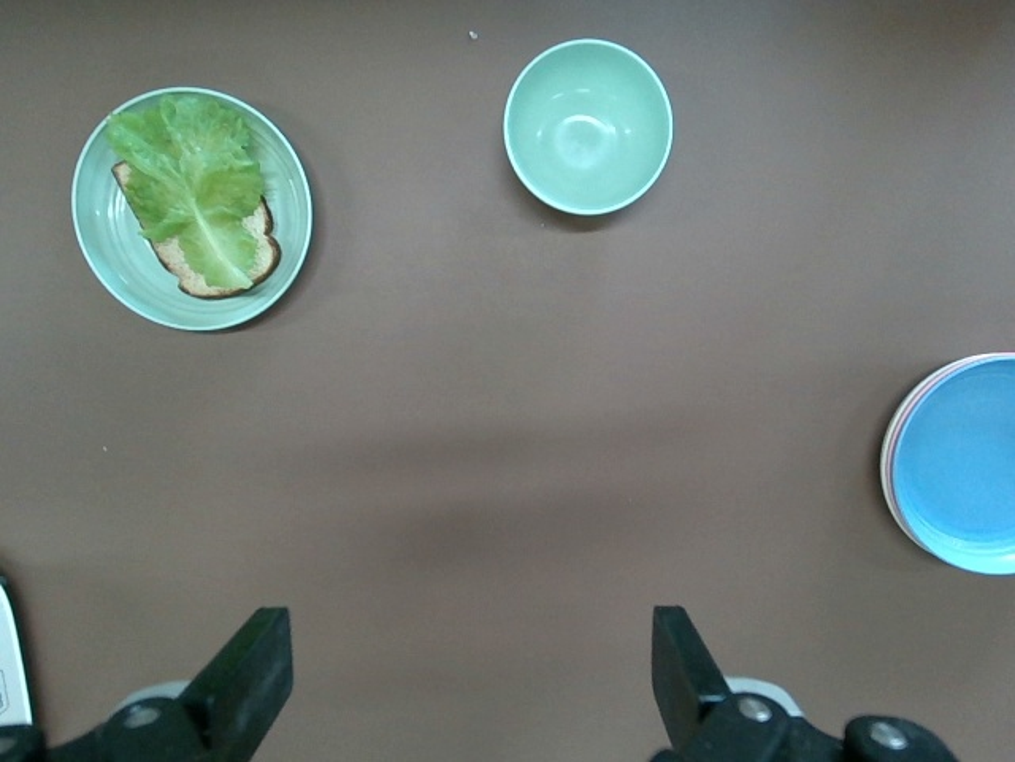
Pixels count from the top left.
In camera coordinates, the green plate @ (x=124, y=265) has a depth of 53.2 centimeters.
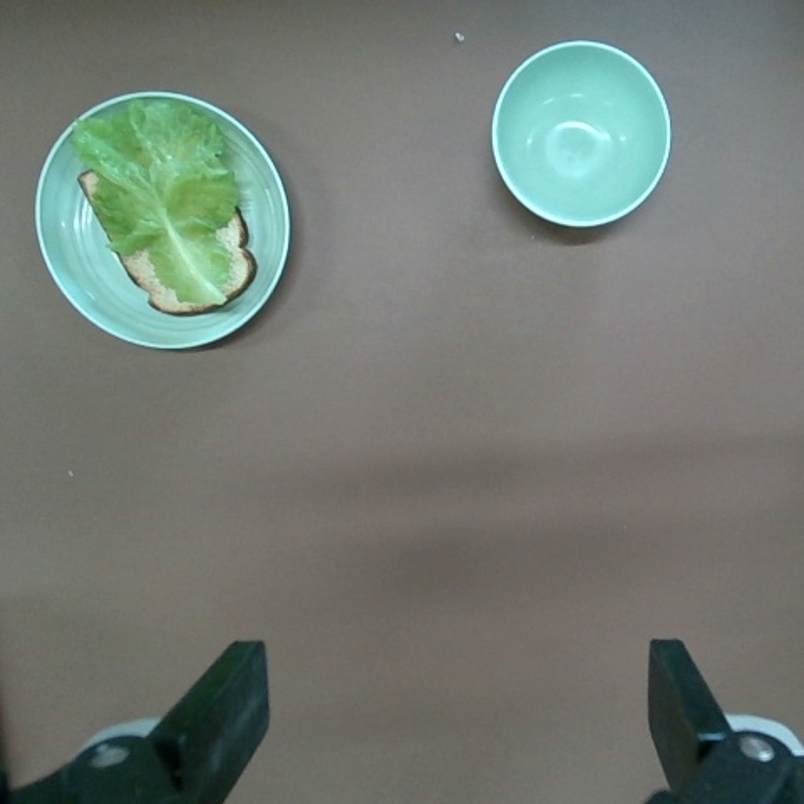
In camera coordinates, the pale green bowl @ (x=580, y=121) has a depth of 52.2 centimeters.
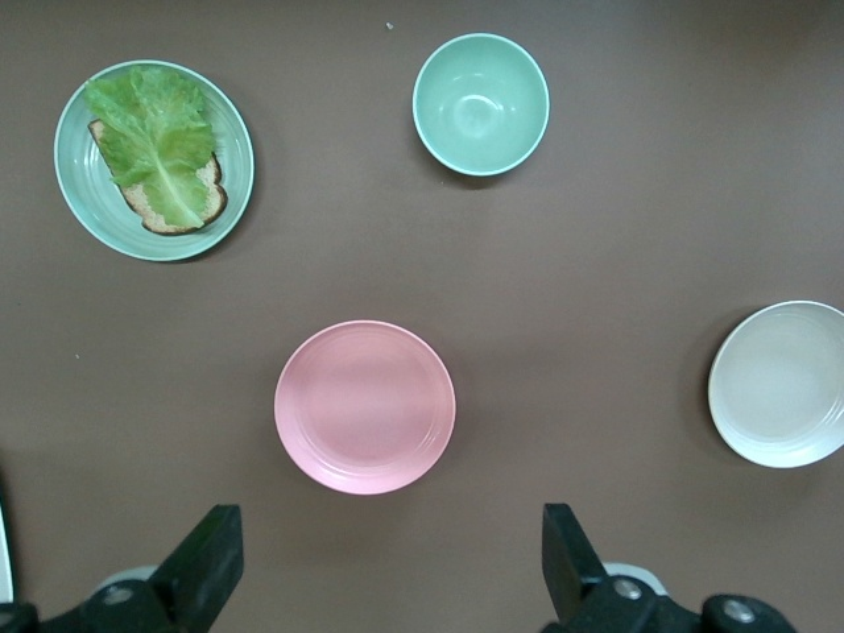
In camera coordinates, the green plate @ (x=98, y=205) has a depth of 53.7 centimeters.
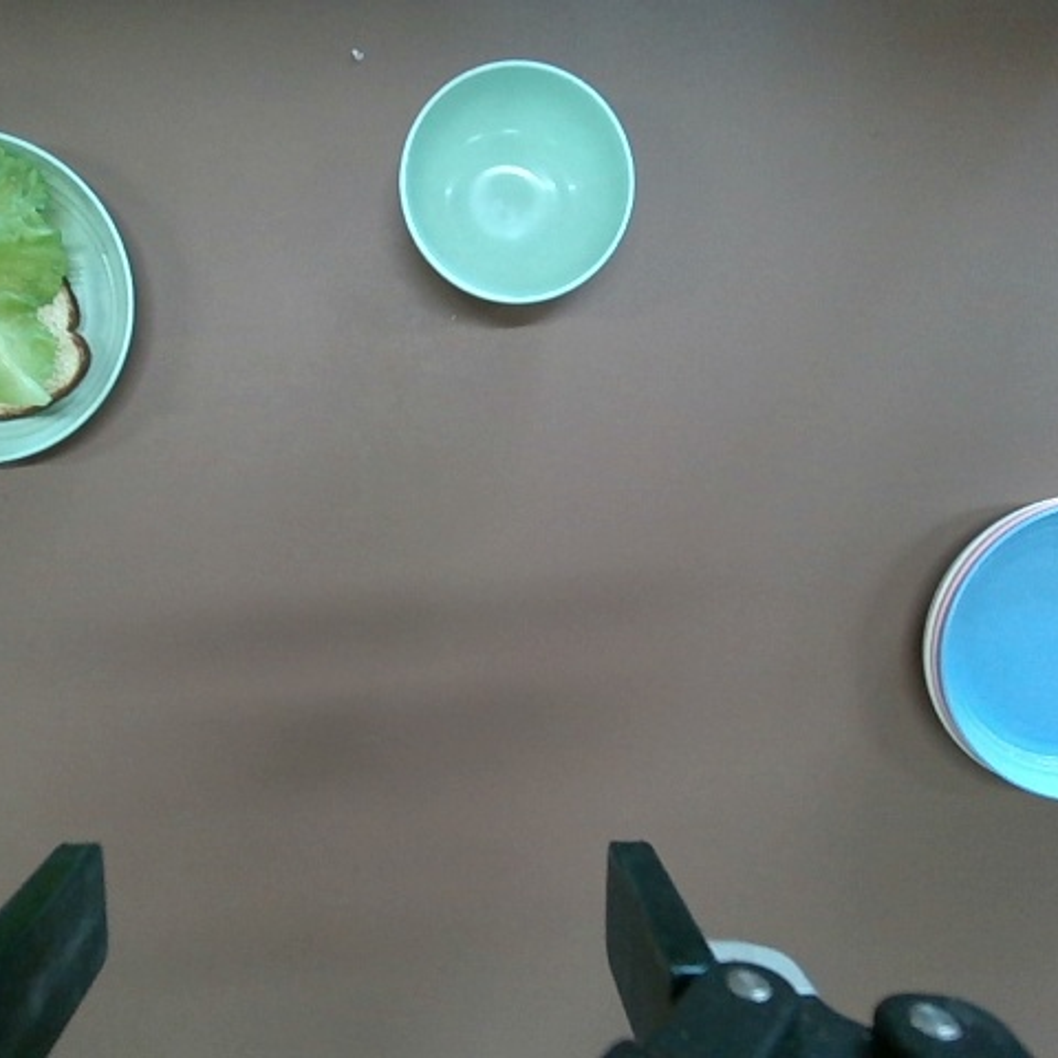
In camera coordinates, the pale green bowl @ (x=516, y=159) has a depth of 52.2 centimeters.
